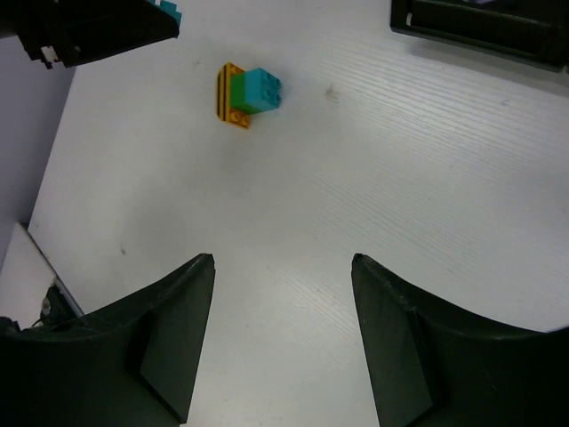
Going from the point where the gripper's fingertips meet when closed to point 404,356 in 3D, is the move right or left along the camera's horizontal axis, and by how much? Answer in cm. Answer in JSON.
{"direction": "right", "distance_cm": 2.9}

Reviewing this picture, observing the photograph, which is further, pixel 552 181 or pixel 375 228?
pixel 375 228

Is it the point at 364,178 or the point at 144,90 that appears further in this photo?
the point at 144,90

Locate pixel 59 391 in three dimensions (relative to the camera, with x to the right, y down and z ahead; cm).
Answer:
(-3.5, 2.8, 5.5)

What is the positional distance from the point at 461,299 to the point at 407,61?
0.194 m

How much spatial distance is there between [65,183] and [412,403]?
0.659 metres

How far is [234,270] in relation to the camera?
38.0 cm

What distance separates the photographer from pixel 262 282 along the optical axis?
14.09 inches

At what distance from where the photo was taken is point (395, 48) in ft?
0.967

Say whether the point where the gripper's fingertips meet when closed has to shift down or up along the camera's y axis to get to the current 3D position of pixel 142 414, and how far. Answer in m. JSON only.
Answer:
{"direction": "down", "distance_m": 0.025}

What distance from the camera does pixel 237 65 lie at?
39.0 centimetres

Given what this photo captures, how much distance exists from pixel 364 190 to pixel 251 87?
0.148 m

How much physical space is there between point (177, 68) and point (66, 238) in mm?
352

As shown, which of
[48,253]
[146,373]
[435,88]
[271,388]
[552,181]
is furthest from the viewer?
[48,253]

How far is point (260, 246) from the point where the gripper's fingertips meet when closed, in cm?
21.5

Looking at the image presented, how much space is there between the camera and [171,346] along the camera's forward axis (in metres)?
0.097

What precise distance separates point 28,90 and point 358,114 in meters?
0.581

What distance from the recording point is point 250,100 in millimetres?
339

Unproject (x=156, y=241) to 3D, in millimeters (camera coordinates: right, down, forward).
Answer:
(-163, 38, 453)

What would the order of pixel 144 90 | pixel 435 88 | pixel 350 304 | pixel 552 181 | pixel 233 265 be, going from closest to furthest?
pixel 552 181
pixel 435 88
pixel 350 304
pixel 233 265
pixel 144 90

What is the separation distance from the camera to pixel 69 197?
0.583 meters

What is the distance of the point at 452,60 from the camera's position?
27.0 centimetres

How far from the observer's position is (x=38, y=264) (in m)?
0.627

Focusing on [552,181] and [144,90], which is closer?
[552,181]

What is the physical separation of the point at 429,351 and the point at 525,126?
240mm

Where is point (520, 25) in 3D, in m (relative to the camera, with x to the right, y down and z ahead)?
(0.147, -0.114, 0.212)

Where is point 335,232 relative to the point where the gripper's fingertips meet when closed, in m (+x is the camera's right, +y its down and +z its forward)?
(0.049, -0.002, 0.167)
